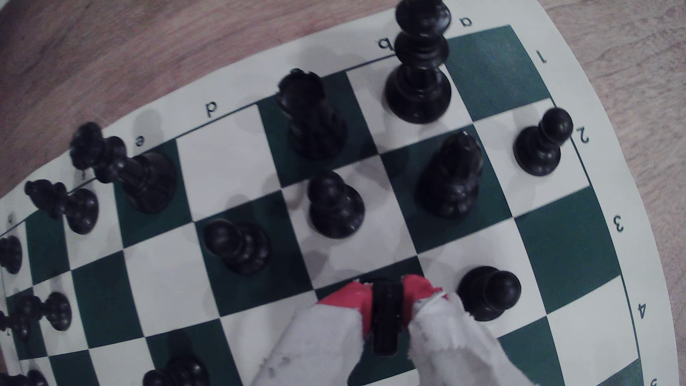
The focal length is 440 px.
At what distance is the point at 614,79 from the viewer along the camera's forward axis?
0.159 metres

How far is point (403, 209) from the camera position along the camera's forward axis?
0.500 ft

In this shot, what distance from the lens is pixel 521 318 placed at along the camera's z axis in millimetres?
141

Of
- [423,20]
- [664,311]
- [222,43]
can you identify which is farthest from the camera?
[222,43]

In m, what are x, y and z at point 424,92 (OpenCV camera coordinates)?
(0.022, -0.038, 0.146)

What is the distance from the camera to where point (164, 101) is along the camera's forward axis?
0.559 feet

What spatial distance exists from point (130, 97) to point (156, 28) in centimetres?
4.0

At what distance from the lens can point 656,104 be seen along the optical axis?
15.5 centimetres

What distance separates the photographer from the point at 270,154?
161 mm

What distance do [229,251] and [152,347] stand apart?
2.51 inches

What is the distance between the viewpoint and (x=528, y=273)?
0.144m

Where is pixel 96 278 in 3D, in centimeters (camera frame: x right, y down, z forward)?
(-11.4, 3.3, 15.6)

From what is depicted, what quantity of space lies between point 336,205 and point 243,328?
59 millimetres

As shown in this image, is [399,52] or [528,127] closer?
[399,52]

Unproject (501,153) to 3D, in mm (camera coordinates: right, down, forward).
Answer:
(51, -18, 154)

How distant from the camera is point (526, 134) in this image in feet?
0.482

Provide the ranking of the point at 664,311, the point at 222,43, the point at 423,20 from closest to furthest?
the point at 423,20 < the point at 664,311 < the point at 222,43

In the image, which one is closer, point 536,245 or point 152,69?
point 536,245

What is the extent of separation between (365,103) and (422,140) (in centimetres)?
2.6

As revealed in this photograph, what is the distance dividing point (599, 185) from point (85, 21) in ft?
0.931

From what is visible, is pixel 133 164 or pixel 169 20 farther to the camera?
pixel 169 20

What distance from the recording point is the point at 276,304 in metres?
0.148

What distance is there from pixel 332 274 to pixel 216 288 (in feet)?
0.142
